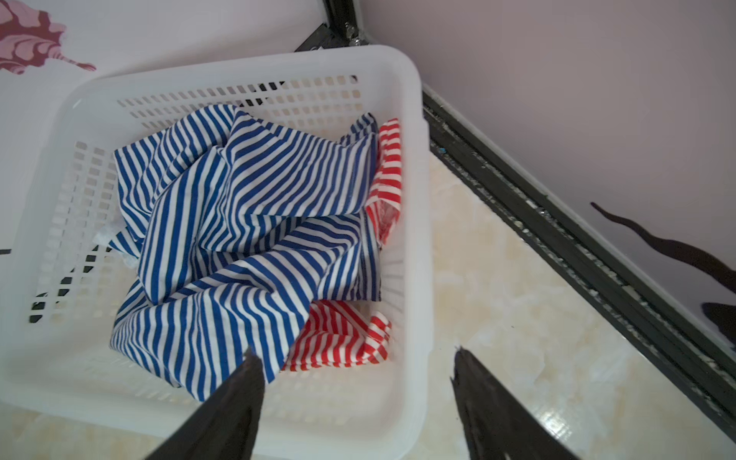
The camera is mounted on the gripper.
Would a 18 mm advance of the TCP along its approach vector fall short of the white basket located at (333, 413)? Yes
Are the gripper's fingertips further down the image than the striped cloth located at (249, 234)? Yes.
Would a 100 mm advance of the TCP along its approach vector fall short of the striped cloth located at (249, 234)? Yes
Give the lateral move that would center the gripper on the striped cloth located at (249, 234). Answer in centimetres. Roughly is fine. It's 9 cm left.
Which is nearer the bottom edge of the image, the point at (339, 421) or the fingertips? The point at (339, 421) is nearer the bottom of the image than the fingertips.
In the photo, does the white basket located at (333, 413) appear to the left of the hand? Yes
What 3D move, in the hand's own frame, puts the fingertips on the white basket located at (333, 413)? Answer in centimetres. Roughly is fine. Move the gripper 2 cm left, 10 cm down and 4 cm forward.
